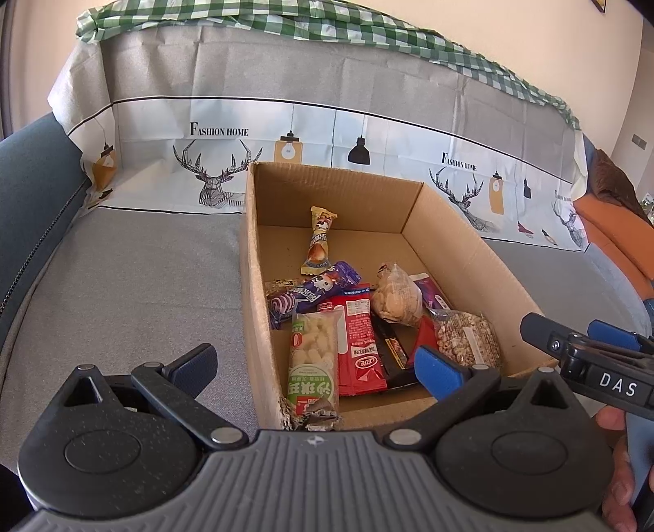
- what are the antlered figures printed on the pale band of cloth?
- they're deer heads with big antlers.
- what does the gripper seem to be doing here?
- it looks like it's being used to pick up or put down packaged snacks in a cardboard box.
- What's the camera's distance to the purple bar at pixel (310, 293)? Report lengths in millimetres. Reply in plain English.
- Measured from the camera, the purple bar at pixel (310, 293) is 329 millimeters away.
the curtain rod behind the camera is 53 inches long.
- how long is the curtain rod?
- the curtain rod is 53 inches long.
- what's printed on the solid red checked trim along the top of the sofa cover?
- the checked trim is actually green and white, not red, and it just has a gingham pattern.
